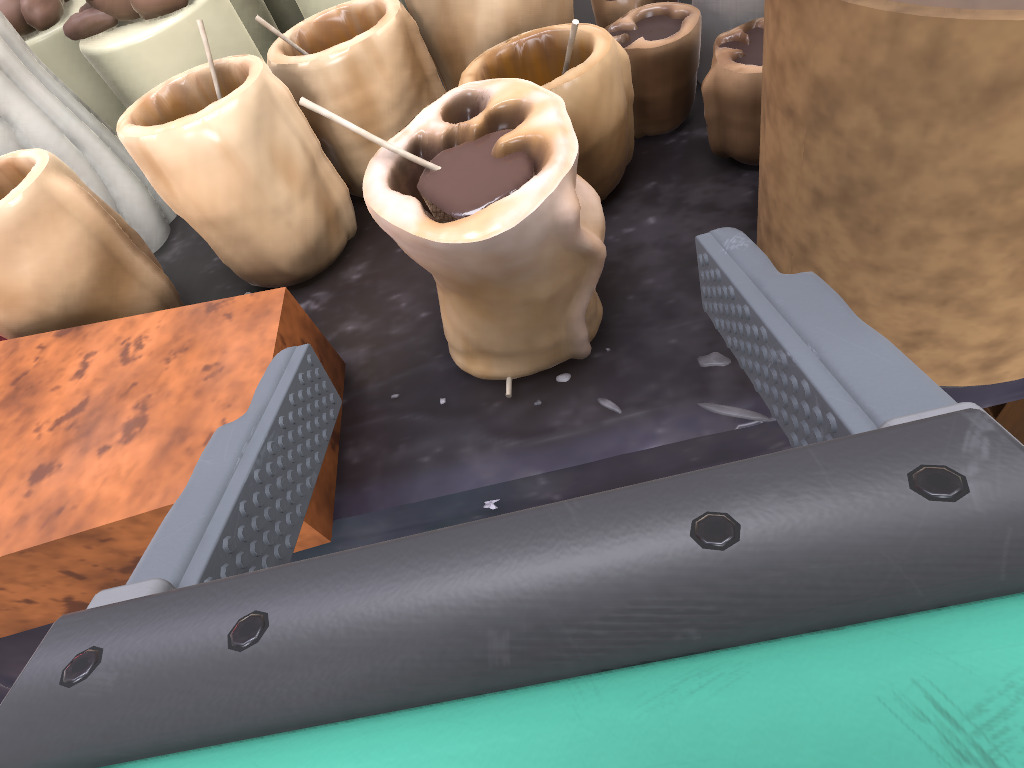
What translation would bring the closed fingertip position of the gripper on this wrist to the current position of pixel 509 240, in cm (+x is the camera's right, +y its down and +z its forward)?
(0.1, -2.1, -0.2)

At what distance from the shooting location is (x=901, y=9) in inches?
4.08

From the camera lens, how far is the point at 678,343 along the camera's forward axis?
209 mm

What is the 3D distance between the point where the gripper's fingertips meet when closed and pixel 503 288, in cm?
2.9

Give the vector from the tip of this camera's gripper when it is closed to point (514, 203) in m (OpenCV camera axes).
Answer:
(0.002, -0.030, -0.001)

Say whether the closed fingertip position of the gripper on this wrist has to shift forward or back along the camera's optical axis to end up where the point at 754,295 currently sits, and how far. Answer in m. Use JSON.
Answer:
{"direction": "back", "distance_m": 0.039}

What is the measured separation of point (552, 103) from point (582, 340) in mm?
75

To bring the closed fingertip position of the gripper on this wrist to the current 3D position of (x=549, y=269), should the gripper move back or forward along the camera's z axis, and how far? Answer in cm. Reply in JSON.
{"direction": "forward", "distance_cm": 2.2}

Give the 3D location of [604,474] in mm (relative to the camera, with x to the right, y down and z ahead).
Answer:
(31, 30, 197)

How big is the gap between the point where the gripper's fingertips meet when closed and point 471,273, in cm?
2.5

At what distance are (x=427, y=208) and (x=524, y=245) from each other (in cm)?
5.2

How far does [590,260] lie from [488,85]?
2.66 inches

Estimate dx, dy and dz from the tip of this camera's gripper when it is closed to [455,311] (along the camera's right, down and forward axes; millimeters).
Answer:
(-17, -9, 48)

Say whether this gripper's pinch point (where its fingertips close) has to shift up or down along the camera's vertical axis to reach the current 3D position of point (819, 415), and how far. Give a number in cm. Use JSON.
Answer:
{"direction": "down", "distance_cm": 2.0}

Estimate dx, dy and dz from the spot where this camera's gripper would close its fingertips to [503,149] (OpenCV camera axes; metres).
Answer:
(-0.001, -0.052, 0.020)

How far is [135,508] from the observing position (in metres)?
0.168

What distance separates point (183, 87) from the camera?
0.255 meters

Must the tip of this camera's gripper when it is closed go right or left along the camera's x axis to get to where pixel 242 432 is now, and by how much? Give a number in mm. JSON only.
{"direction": "left", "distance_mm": 54}

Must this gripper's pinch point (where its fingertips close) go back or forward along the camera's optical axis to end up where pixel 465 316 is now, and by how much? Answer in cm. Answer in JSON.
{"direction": "forward", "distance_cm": 4.5}

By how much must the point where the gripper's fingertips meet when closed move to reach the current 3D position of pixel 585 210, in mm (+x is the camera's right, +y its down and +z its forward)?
(24, -37, 28)
